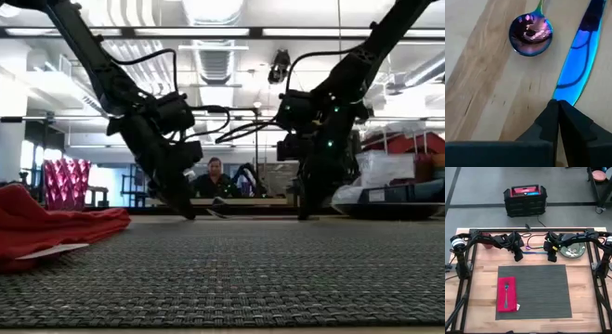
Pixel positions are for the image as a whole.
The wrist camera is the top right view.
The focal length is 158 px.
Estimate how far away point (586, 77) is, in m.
0.113
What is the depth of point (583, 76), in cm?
11.3
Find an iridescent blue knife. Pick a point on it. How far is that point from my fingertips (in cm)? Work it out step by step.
Where the fingertips would meet: at (558, 108), depth ≈ 11.0 cm
Iridescent blue knife: at (582, 60), depth ≈ 11.5 cm
Ahead = object depth - fingertip depth = 11.5 - 11.0 = 0.5 cm
Right of the fingertips ≈ 1.8 cm
Down from the fingertips ≈ -3.4 cm
Distance = √(ahead² + right² + down²) = √(0.5² + 1.8² + (-3.4)²) = 3.9 cm
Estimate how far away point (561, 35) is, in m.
0.116
